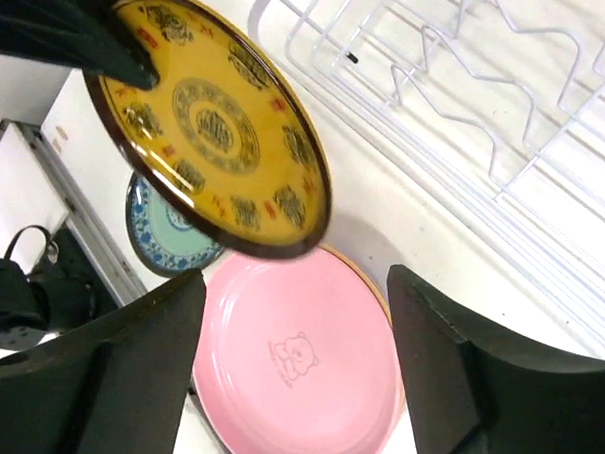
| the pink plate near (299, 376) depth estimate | 36.4 cm |
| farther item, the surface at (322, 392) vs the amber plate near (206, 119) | the surface at (322, 392) |
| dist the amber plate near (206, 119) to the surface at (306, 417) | 26.5 cm |
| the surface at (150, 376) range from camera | 10.0 cm |
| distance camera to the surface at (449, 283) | 32.4 cm |
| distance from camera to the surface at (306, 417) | 36.0 cm |
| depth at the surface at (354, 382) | 34.0 cm |
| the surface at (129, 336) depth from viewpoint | 8.9 cm |
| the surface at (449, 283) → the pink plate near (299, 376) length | 14.7 cm |
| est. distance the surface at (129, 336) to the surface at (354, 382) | 28.2 cm |
